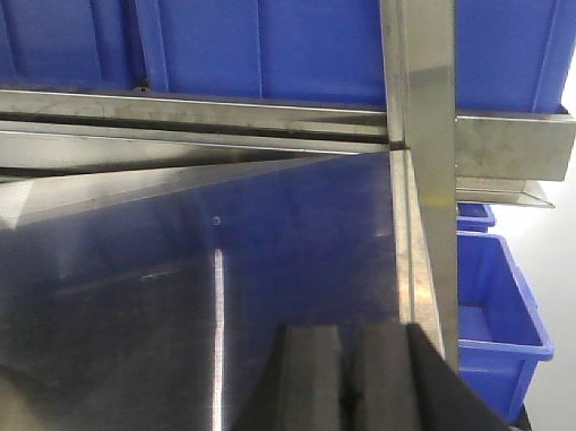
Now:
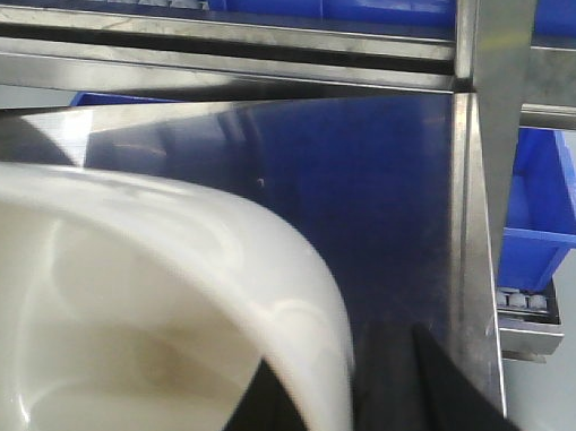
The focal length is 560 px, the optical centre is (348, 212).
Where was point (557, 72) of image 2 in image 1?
[487, 144]
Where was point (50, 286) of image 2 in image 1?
out of view
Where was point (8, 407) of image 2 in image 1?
out of view
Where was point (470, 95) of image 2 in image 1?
[404, 151]
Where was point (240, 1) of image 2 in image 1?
[182, 87]
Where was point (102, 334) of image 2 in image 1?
out of view
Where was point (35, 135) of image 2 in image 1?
out of view
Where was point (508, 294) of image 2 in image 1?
hidden
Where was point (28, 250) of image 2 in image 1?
out of view
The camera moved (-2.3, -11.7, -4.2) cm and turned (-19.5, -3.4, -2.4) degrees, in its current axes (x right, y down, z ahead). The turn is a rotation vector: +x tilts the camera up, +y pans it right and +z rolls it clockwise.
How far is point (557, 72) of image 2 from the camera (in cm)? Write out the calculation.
In image 1: (487, 144)
Lens distortion: small
With the camera's turn undone = (487, 144) rotated by (19.5, 3.4, 2.4) degrees = (548, -62)
Disparity in y = -62 − 72 = -134 px
Pixels from centre = -62 − 212 = -274 px
Depth = (focal length × move down − pixels from centre × move ahead) / disparity = (560 × (-11.7) − (-274) × (-4.2)) / (-134) = (-6552 − 1150.8) / (-134) = -7702.8 / (-134) = 57.5 cm
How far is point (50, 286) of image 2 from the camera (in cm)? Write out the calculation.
In image 1: out of view, so can't triangulate
Depth by eye ≈ 16.1 cm
